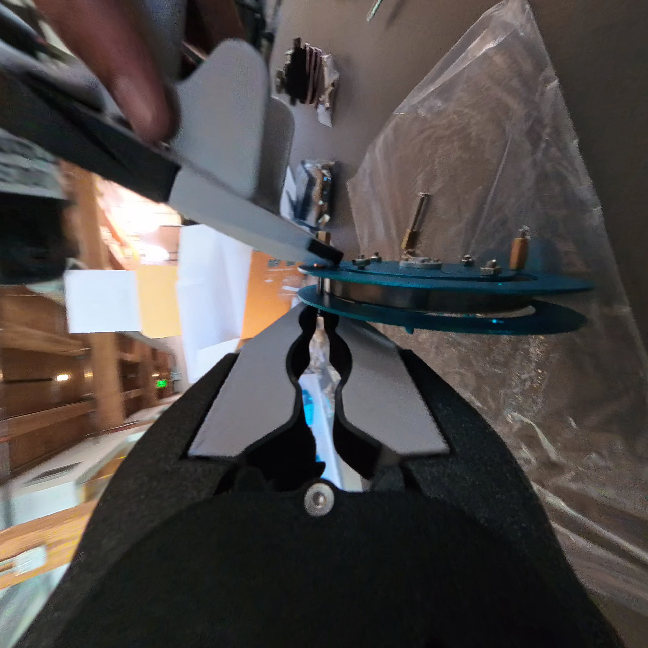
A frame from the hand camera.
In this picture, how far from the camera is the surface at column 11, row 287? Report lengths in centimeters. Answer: ~377 cm
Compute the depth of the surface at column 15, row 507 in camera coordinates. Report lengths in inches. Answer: ~112 in
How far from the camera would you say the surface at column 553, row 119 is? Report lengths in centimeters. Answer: ~12 cm
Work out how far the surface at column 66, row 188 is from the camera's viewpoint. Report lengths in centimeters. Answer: ~16 cm
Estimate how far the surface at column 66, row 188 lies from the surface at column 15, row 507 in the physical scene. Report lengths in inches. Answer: ~179 in
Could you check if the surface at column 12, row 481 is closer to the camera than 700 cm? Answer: yes
